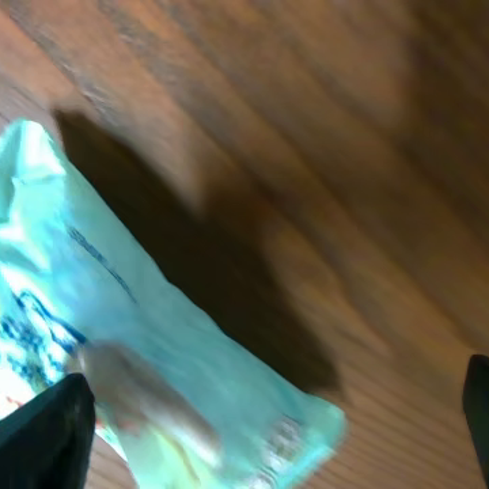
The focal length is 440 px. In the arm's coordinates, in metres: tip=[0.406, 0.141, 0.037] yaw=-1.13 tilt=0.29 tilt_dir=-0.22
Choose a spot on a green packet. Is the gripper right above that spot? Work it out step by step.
Green packet: pixel (45, 285)
Spot straight below the gripper: (240, 321)
Gap right in the picture ≈ -0.049 m
Gap up in the picture ≈ 0.022 m
Picture right, in the arm's axes = (cos(yaw), sin(yaw)) = (cos(-1.13), sin(-1.13)) = (0.427, -0.904)
Picture up, in the arm's axes = (-sin(yaw), cos(yaw)) = (0.904, 0.427)
Move = gap right * picture right + gap up * picture up = -0.049 * (0.427, -0.904) + 0.022 * (0.904, 0.427) = (-0.001, 0.054) m
Target = tip + move = (0.406, 0.141) + (-0.001, 0.054) = (0.405, 0.195) m
Length of the move = sqrt((-0.001)^2 + 0.054^2) = 0.054 m
Lined up (within 0.02 m)? 0.054 >= 0.02, so no
